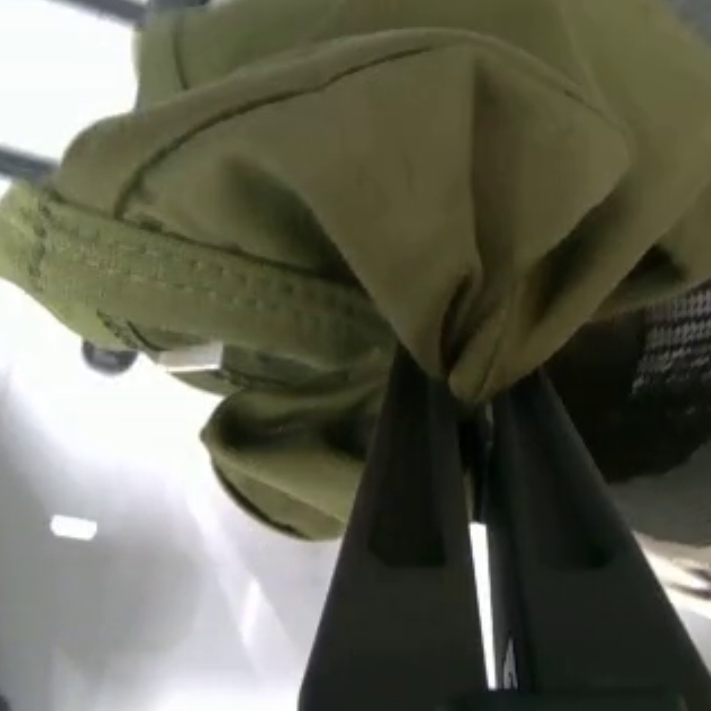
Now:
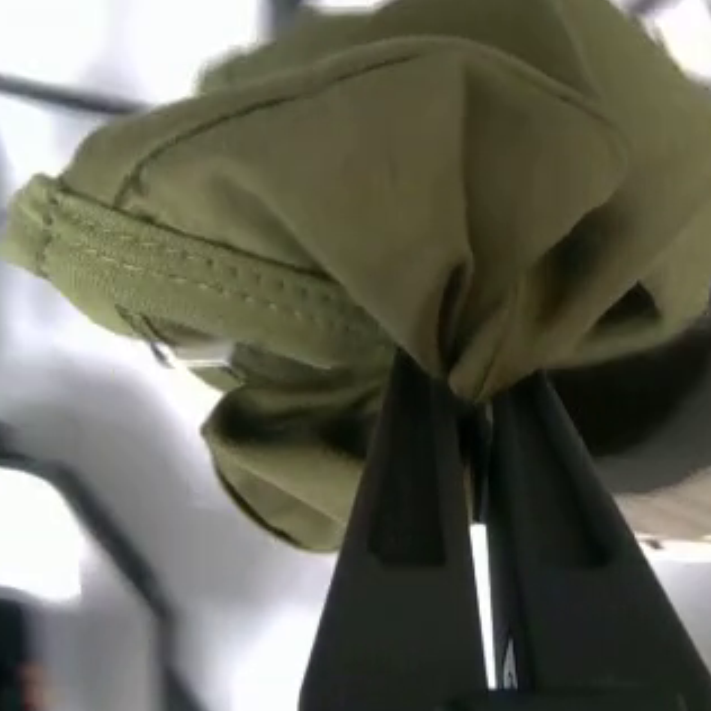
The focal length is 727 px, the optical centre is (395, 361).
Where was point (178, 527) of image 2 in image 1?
[19, 569]
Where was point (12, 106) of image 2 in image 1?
out of view
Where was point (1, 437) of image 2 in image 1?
out of view
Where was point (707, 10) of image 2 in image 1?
out of view
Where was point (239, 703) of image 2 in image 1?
out of view
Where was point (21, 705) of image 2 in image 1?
out of view
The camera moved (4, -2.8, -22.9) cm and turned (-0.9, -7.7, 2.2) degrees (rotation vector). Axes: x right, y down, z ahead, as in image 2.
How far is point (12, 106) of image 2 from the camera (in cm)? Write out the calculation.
In image 1: out of view, so can't triangulate
Depth by eye ≈ 75.5 cm
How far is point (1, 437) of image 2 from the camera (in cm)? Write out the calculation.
In image 1: out of view, so can't triangulate
Depth by eye ≈ 75.9 cm
